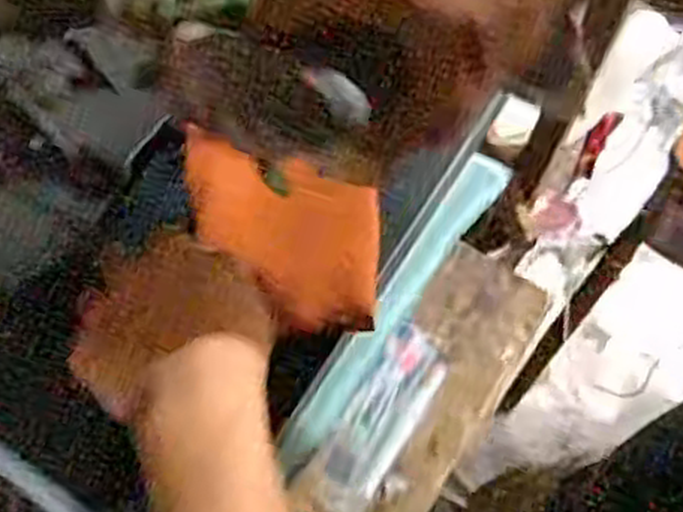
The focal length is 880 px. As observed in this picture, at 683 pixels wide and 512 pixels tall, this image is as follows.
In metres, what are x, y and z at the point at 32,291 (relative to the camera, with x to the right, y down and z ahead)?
(-0.207, 0.024, 0.576)

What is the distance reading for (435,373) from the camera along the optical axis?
2.409ft

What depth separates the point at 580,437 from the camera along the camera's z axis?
4.890ft

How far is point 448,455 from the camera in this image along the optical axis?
711 mm

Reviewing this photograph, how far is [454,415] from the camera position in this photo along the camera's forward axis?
2.381 ft

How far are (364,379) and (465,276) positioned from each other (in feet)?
0.45

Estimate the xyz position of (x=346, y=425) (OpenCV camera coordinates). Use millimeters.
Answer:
(3, 131, 697)

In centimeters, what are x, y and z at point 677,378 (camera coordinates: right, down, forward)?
(51.7, 18.7, 144.2)

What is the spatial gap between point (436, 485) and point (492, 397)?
8.8cm

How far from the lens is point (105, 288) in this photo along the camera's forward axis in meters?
0.58

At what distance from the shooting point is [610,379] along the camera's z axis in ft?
4.79

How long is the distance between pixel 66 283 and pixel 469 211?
333 millimetres

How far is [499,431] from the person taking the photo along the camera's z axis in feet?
5.03

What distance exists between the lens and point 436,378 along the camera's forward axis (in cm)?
73.2

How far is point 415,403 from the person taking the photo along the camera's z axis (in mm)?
715

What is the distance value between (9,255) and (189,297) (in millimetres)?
126
